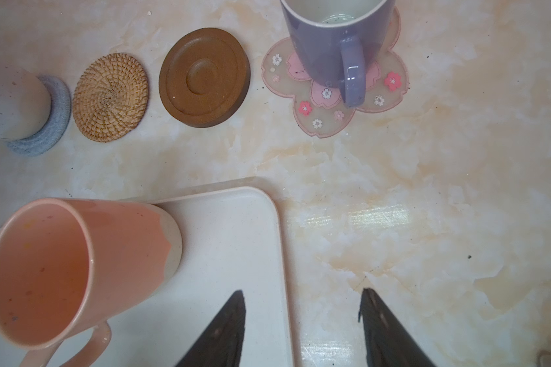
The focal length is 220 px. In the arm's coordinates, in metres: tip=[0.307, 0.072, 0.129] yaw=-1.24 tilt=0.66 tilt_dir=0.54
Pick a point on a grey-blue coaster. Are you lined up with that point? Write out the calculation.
Grey-blue coaster: at (53, 125)
Going straight down, the gripper lands at: (321, 261)
Offset right in the image ~ -0.343 m
Offset up in the image ~ 0.144 m
Image right, in the arm's axes = (cos(yaw), sin(yaw)) = (cos(-1.24), sin(-1.24)) = (0.325, -0.946)
Image up, in the arm's axes = (-sin(yaw), cos(yaw)) = (0.946, 0.325)
Move = offset right * image right + offset up * image up = -0.343 * (0.325, -0.946) + 0.144 * (0.946, 0.325) = (0.025, 0.371) m
New position = tip + move = (0.307, 0.072) + (0.025, 0.371) = (0.332, 0.443) m
Distance to move = sqrt(0.025**2 + 0.371**2) = 0.372 m
Lined up (within 0.02 m)? 0.372 >= 0.02, so no
